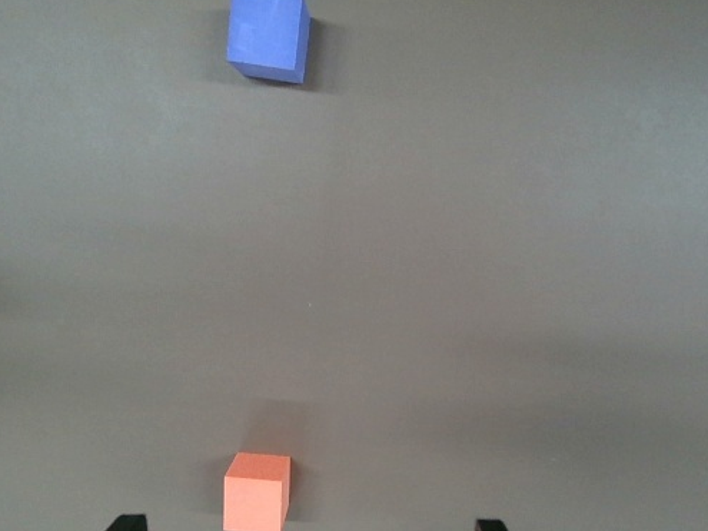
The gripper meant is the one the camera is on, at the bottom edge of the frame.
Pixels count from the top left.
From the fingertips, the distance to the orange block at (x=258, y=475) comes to 0.435 m.
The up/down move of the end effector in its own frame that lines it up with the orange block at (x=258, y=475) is 0.143 m down.
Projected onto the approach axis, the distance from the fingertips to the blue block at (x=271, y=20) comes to 0.333 m.
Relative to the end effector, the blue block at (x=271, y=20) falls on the left.
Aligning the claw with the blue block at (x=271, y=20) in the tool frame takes 0.055 m left and 0.280 m up.
